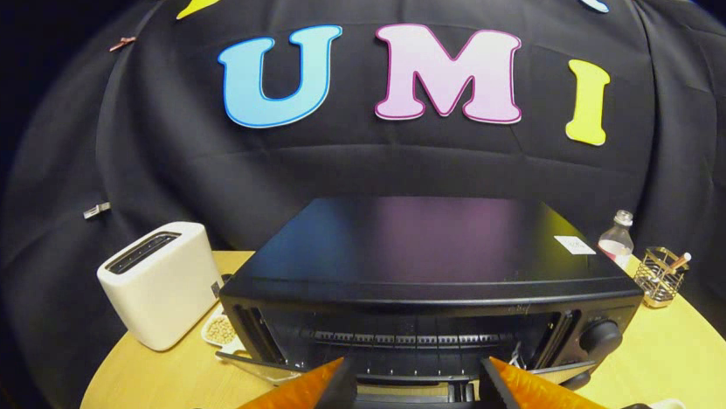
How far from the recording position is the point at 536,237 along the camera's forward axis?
226mm

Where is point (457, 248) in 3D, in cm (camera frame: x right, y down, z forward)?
(7.5, 4.0, 21.8)

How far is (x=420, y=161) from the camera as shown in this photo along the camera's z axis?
694mm

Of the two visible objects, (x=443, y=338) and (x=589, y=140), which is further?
(x=589, y=140)

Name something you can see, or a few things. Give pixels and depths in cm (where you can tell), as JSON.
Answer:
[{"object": "white toaster", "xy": [158, 284]}, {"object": "wire cup", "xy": [660, 275]}, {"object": "wire rack", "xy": [406, 338]}, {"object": "round wooden table", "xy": [685, 356]}, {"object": "small bottle", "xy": [618, 238], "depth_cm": 30.8}, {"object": "black toaster oven", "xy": [424, 251], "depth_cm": 21.9}]

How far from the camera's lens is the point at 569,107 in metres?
0.614

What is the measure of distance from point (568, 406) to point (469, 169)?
69.0 cm

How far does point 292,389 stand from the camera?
9.5 cm

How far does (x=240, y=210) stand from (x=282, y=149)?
22.1cm

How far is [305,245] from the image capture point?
0.823 feet

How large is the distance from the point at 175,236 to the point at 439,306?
442 mm

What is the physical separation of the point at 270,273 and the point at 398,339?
0.182 m

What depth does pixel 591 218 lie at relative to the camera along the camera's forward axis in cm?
70.1

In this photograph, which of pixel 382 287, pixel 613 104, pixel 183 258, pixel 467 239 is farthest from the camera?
pixel 613 104

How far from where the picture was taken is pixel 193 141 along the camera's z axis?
0.678 meters

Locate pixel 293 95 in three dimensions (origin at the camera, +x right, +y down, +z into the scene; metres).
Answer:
(-0.183, -0.315, 0.658)

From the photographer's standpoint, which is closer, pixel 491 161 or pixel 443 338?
pixel 443 338

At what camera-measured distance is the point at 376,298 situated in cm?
16.4
